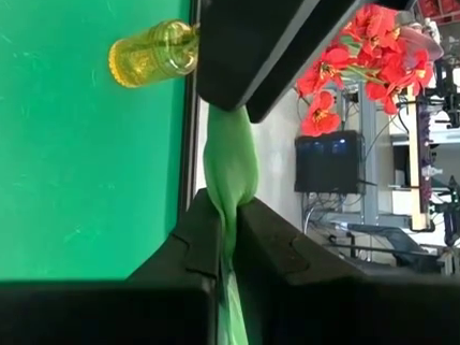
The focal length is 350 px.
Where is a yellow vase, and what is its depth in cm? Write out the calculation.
Position in the image: (154, 56)
Opposite edges: (149, 29), (161, 79)
Size in pixels = sqrt((161 - 149)^2 + (79 - 29)^2) = 51 px
Actual size: about 6.0 cm
Distance from the camera = focal length * actual size / size in pixels = 350 * 6.0 / 51 = 41.2 cm
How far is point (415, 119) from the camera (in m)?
3.394
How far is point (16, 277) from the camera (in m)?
0.342
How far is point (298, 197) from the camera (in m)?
3.565
